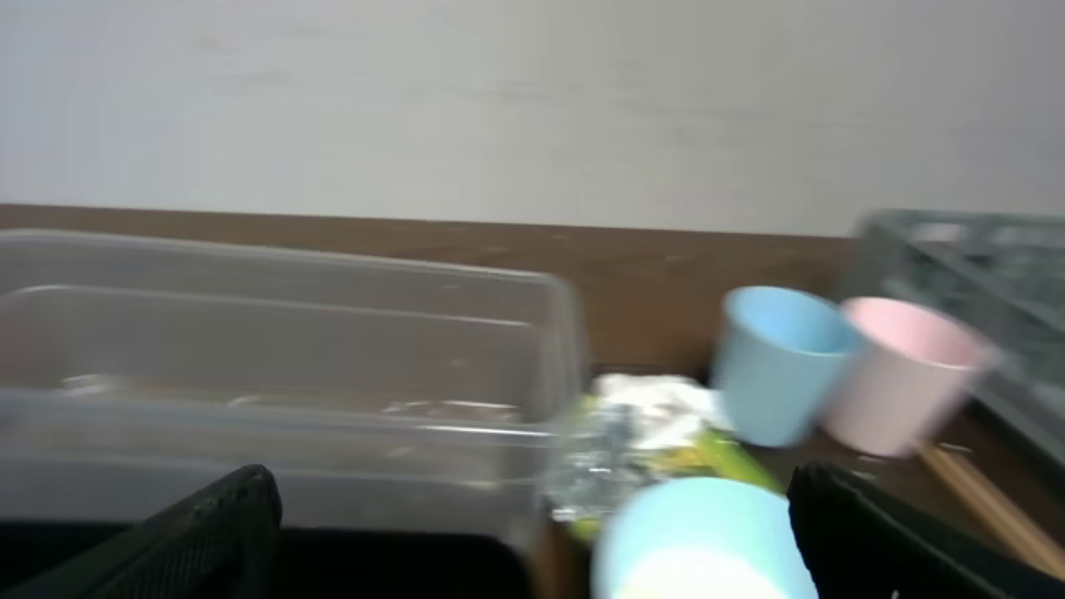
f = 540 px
How much distance separates the camera from the light blue cup seen at x=786, y=350? Give it in cm. A rough figure will do. Digits only.
29
How far would I have to move to get from the pale pink cup seen at x=934, y=343 to the light blue cup seen at x=786, y=350 in a straight line? Give it in cm. A rough figure will do. Digits only.
13
Length of the light blue cup seen at x=786, y=350? Give it in cm. A rough figure will do. Digits only.
10
